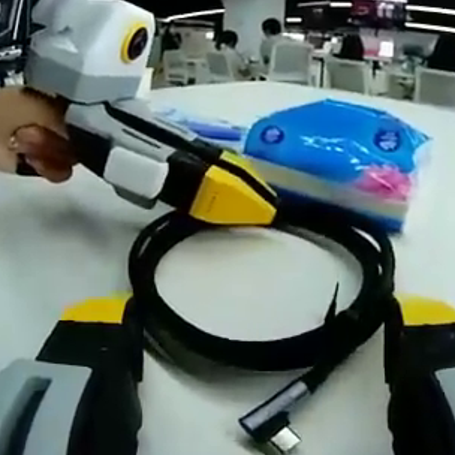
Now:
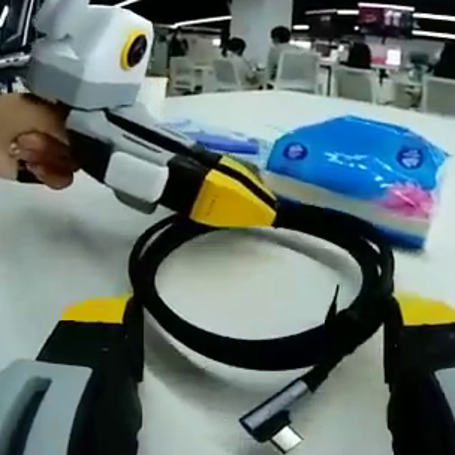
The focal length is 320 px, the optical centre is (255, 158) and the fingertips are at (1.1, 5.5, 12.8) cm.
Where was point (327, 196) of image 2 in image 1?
[302, 179]
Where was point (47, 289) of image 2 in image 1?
[46, 283]
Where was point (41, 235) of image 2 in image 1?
[40, 228]
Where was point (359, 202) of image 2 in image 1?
[334, 185]
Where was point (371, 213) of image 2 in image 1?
[348, 197]
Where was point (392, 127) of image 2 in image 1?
[370, 110]
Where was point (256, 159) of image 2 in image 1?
[237, 145]
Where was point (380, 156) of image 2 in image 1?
[358, 139]
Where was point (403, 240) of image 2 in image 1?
[383, 225]
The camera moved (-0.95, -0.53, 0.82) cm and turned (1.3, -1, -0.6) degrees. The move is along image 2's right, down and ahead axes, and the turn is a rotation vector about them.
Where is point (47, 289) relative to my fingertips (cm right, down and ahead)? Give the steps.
Same point in image 1: (46, 283)
Lens distortion: too large to triangulate
Depth by eye: about 13.8 cm
Right of the camera: about -11.5 cm
Down from the camera: about 7.2 cm
From the fingertips = (right, down, depth) - fingertips = (-11.5, 7.2, 13.8) - (1.1, 5.5, 12.8) = (-12.6, 1.7, 1.0) cm
Between the fingers? no
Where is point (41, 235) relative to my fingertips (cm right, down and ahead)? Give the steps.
Same point in image 1: (40, 228)
Lens distortion: too large to triangulate
Depth by eye: about 18.8 cm
Right of the camera: about -15.5 cm
Down from the camera: about 5.5 cm
From the fingertips = (right, down, depth) - fingertips = (-15.5, 5.5, 18.8) - (1.1, 5.5, 12.8) = (-16.6, 0.0, 6.0) cm
Between the fingers? no
